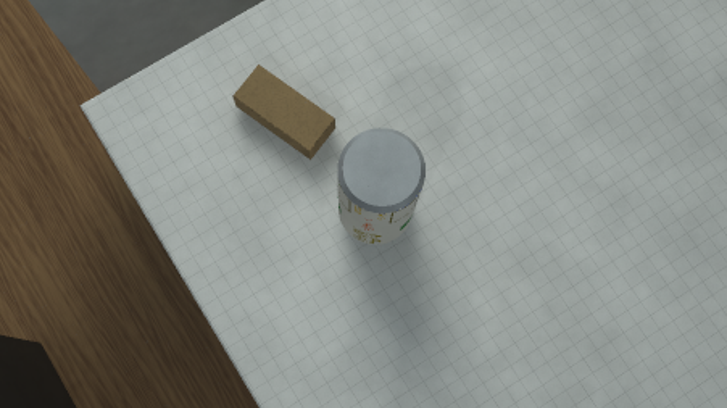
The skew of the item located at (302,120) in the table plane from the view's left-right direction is 36°.
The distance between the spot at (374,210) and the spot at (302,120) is 6.1 inches.
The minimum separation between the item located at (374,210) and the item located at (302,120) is 1.6 inches.
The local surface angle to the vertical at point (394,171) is 90°.
